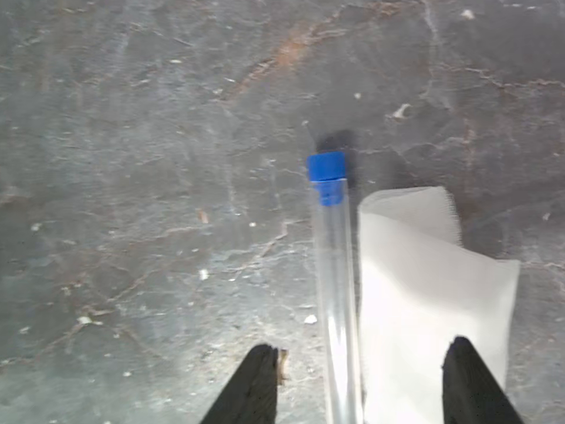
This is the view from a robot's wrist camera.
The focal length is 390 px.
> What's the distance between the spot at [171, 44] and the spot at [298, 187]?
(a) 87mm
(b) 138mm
(a) 87mm
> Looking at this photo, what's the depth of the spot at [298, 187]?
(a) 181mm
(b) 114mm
(a) 181mm
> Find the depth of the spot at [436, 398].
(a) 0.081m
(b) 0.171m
(b) 0.171m
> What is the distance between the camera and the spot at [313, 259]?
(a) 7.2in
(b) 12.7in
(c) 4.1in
(a) 7.2in
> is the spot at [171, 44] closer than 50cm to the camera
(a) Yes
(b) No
(a) Yes
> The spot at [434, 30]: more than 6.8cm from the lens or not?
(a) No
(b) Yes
(b) Yes
